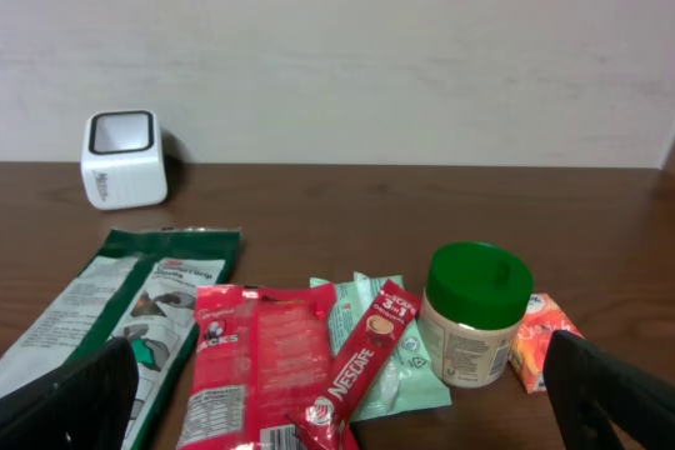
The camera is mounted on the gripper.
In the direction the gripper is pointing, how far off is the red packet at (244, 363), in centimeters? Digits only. 12.7
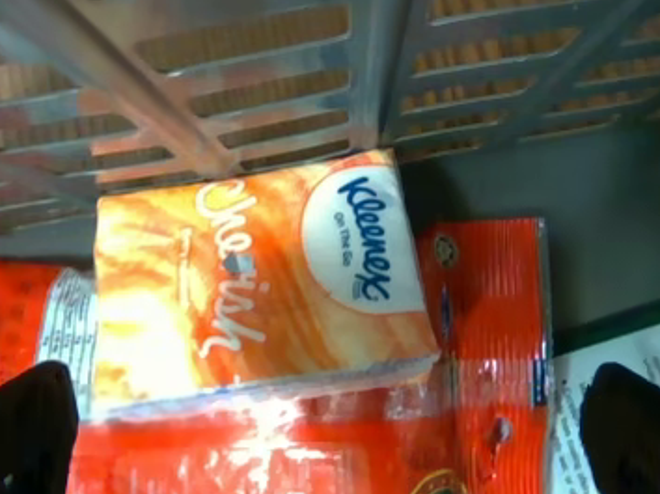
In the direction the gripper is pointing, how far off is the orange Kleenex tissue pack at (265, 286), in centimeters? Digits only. 3.7
